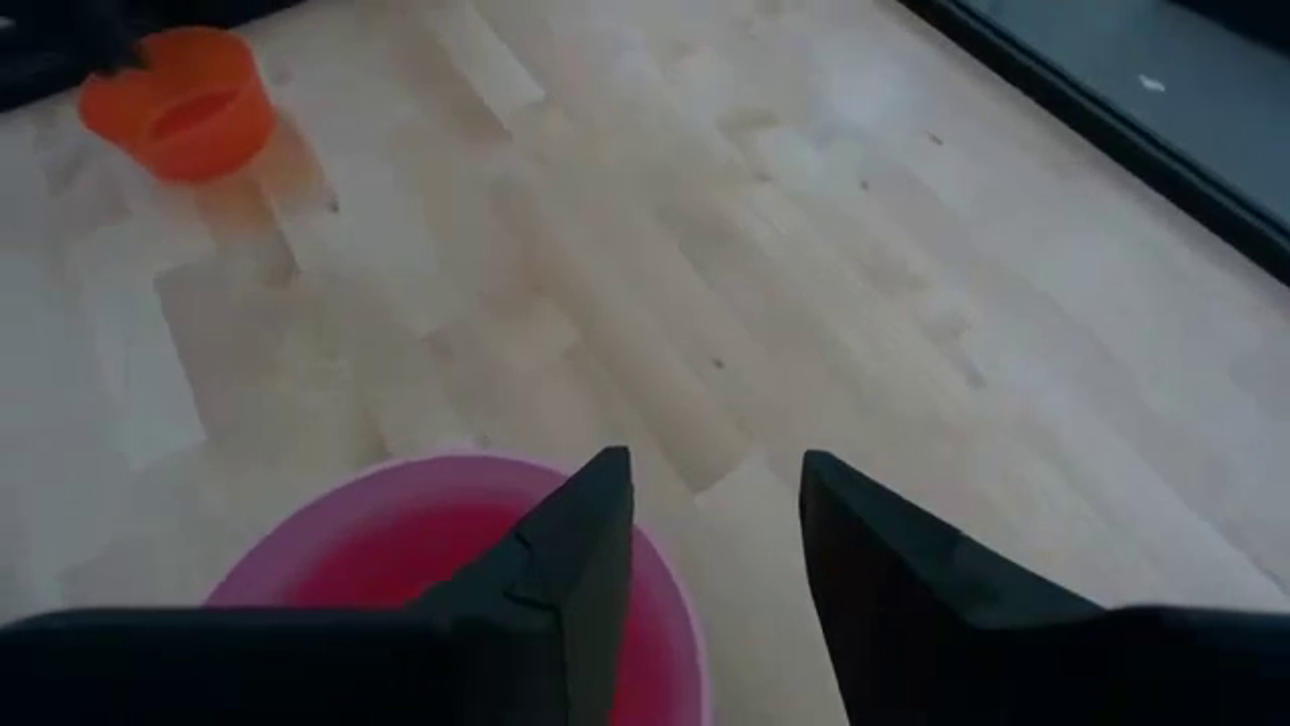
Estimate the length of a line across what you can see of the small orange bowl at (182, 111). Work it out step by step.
True size: about 11.1 cm
Opposite edges: (102, 135), (259, 79)
Size in pixels = sqrt((259 - 102)^2 + (135 - 79)^2) = 167 px
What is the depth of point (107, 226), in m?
0.461
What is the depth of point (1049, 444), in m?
0.368
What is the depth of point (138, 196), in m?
0.473
